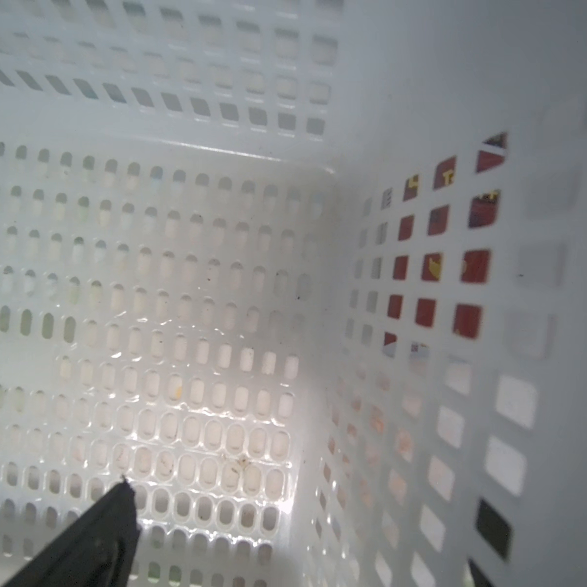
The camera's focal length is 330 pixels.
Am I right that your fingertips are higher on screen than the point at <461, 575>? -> yes
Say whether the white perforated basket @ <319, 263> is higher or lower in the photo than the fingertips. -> higher
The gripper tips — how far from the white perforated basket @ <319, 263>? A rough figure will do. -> approx 9 cm
